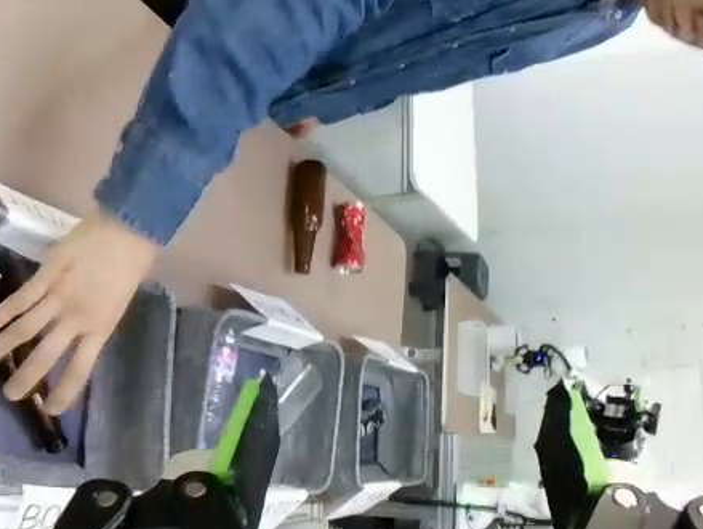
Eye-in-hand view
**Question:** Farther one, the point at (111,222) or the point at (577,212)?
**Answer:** Measured from the camera, the farther of the point at (111,222) and the point at (577,212) is the point at (577,212).

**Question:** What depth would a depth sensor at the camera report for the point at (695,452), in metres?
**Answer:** Along the camera's viewing axis, the point at (695,452) is 2.84 m out.

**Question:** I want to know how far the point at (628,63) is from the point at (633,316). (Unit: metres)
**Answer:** Straight-line distance, the point at (628,63) to the point at (633,316): 1.62 m.

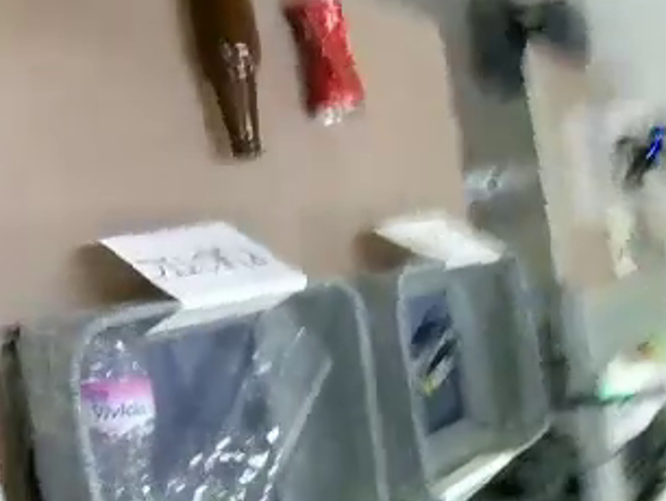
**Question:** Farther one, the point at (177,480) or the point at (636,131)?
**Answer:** Measured from the camera, the farther of the point at (177,480) and the point at (636,131) is the point at (636,131).

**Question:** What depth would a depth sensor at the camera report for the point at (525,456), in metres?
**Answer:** Along the camera's viewing axis, the point at (525,456) is 1.97 m out.

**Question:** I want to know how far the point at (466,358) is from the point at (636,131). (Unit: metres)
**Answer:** Straight-line distance, the point at (466,358) to the point at (636,131): 1.53 m.

